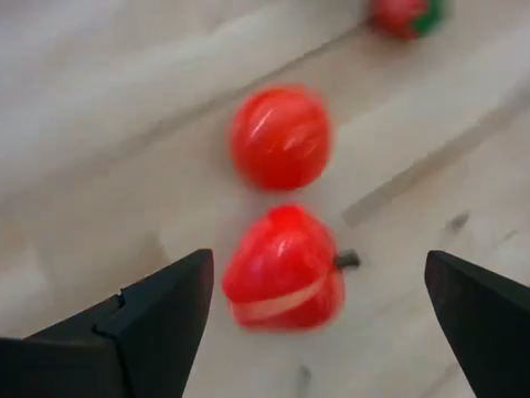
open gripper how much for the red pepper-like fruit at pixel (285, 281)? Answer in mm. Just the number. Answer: 53
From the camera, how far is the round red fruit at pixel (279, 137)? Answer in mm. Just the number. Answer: 166
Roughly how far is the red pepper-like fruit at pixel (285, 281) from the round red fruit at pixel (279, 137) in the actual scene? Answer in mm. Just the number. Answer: 65
